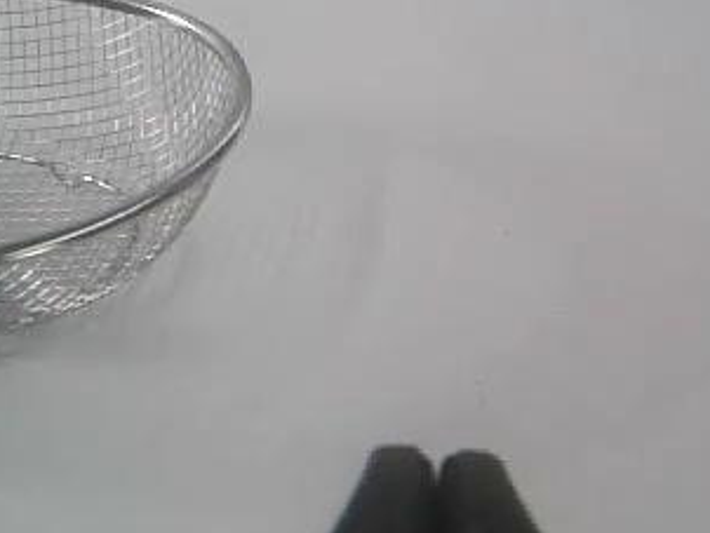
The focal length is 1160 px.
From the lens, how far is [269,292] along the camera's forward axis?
42.0 cm

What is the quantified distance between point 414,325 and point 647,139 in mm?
160

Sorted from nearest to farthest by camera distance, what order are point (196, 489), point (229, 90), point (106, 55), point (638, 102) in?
point (196, 489) → point (229, 90) → point (106, 55) → point (638, 102)

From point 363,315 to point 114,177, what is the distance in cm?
13.1

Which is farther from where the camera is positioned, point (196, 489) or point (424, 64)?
point (424, 64)

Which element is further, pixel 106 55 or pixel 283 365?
pixel 106 55

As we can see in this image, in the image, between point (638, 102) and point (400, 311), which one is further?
point (638, 102)

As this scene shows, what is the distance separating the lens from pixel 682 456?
344 mm

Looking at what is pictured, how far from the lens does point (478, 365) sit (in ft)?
1.25

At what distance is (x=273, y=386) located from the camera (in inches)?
14.93

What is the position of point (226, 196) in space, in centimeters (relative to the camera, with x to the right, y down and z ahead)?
(-5.2, -2.9, 47.3)

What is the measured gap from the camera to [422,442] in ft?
1.16

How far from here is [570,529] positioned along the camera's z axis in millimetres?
324

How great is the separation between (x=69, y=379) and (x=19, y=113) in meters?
0.15

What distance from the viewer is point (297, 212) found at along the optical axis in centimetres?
46.1

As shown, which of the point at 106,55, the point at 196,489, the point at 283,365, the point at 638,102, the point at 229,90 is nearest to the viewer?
the point at 196,489

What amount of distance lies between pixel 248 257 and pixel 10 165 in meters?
0.12

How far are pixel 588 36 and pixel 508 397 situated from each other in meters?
0.27

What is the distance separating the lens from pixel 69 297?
37.2 centimetres

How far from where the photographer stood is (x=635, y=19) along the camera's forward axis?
0.59 m

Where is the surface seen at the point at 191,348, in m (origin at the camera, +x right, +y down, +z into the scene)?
(-0.055, 0.028, 0.396)

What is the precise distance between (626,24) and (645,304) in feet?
0.77

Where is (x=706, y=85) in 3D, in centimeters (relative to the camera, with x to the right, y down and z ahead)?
(16.5, -8.5, 53.3)
